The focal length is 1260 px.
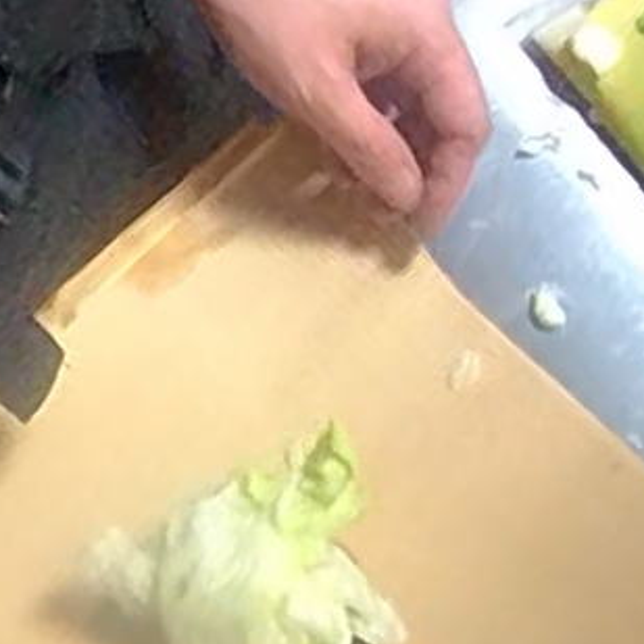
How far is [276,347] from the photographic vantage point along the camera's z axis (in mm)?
560

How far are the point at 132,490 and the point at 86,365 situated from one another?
0.058m

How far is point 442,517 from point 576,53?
0.215 meters

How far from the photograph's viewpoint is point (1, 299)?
0.467 meters

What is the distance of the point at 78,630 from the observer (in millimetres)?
529

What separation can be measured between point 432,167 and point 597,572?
0.178m

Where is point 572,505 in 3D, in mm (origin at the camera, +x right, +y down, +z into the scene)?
(104, 76, 511)

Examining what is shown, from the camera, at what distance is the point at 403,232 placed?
0.552 metres

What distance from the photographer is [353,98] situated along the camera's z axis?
0.499 m

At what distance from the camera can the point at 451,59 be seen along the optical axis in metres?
0.496

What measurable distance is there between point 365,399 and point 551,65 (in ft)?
0.585

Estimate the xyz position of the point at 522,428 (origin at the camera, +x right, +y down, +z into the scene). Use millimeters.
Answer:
(84, 45, 525)

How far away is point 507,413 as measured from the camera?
0.528m

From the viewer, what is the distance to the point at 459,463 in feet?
1.734

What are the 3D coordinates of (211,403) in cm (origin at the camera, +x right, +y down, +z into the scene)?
(-4.8, 3.6, 55.5)

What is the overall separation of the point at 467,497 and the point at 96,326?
179 mm

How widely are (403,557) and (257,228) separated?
0.162 m

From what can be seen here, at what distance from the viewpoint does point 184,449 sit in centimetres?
54.8
